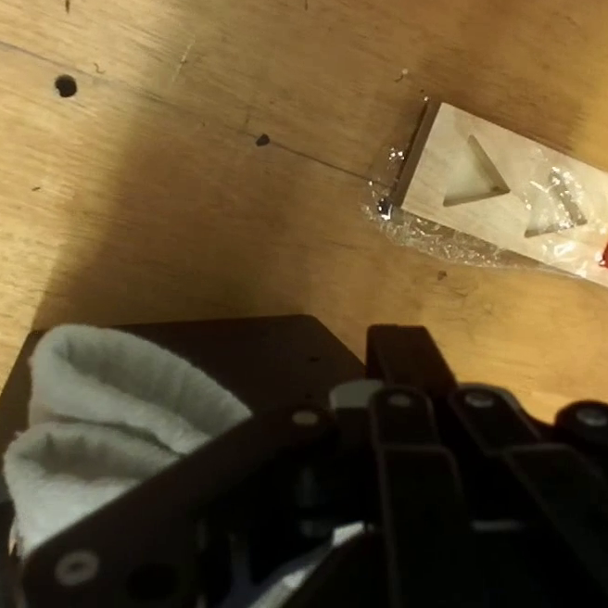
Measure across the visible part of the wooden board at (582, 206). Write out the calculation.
True span ≈ 5.3 cm
Edge pixels: (557, 268), (599, 169)
Span in the image = √((599 - 557)² + (268 - 169)²) = 108 px
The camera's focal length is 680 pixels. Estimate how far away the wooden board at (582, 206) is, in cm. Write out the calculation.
Depth = focal length × true span / span in the image = 680 × 5.3 / 108 = 33.4 cm
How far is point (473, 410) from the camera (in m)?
0.125
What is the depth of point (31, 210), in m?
0.303
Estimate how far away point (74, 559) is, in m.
0.087
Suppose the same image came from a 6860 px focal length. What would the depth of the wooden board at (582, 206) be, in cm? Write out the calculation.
Depth = focal length × true span / span in the image = 6860 × 5.3 / 108 = 336.6 cm
